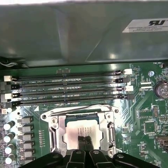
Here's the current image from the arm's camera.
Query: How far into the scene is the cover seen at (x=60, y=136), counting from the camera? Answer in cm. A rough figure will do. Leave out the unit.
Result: 17
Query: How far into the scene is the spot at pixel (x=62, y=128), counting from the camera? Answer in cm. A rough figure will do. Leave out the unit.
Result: 17
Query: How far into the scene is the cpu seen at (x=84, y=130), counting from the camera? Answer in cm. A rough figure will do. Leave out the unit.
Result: 17
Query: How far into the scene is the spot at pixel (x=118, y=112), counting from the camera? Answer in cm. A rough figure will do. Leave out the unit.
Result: 19
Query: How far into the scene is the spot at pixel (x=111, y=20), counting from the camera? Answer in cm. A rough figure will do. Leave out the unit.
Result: 7
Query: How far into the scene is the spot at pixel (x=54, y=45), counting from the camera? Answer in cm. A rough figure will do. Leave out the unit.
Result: 11
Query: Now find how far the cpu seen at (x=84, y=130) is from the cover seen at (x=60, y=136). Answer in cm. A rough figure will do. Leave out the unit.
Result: 3
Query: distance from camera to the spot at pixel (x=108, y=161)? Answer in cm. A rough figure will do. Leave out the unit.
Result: 9
